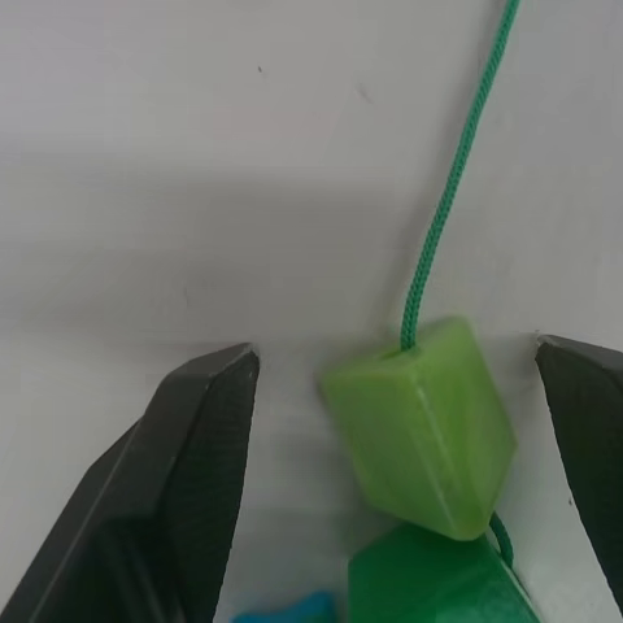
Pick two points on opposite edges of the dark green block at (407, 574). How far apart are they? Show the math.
True size ~ 3.0 cm
Edges: (348, 574), (514, 574)
Apparent size = 514 - 348 = 166 px
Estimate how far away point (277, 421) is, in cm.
10.2
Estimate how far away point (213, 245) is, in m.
0.099
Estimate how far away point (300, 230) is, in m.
0.099
